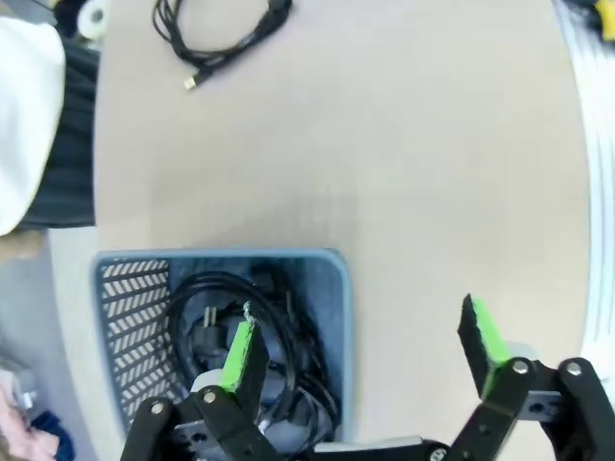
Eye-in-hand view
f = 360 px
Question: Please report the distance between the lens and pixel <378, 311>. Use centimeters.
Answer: Around 35.6 centimeters.

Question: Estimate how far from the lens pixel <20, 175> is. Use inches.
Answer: I'd estimate 14.1 inches.

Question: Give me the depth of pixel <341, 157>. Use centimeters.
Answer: About 35.5 centimeters from the camera.

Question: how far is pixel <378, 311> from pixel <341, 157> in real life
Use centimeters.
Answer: Roughly 16.1 centimeters.

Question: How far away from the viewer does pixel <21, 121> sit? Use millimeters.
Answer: 327 millimeters or so.

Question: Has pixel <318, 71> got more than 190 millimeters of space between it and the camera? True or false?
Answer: True.

